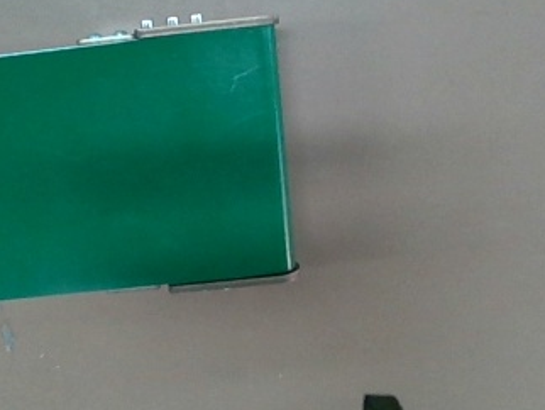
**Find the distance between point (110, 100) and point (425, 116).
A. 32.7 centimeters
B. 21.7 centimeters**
B.

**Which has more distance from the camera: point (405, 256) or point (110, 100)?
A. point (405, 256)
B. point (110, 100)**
A.

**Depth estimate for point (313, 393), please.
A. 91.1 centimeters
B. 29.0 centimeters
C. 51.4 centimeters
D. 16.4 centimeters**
C.

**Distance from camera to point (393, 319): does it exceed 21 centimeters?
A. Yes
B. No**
A.

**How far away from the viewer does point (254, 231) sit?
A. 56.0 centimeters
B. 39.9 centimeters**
B.

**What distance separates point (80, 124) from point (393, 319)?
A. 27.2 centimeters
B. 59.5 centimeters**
A.

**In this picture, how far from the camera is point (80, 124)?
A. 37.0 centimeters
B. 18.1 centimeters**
A.

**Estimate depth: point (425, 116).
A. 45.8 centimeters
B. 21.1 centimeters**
A.

